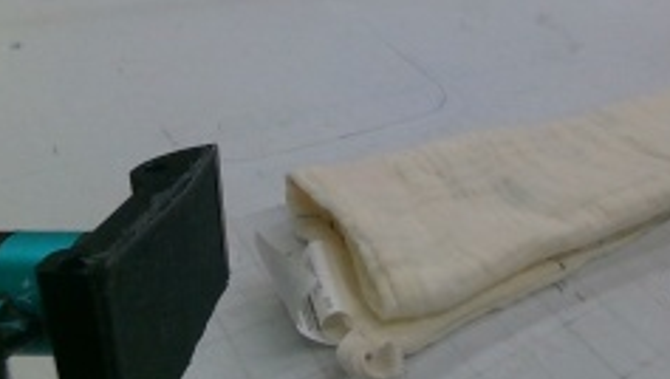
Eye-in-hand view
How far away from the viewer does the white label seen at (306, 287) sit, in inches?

7.6 inches

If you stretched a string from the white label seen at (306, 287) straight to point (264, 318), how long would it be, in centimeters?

1.8 centimeters

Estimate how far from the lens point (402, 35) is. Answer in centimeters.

37.9 centimeters

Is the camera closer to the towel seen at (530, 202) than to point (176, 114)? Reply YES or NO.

YES

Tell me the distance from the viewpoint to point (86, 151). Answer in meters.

0.260 meters

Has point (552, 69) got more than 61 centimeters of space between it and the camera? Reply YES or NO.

NO

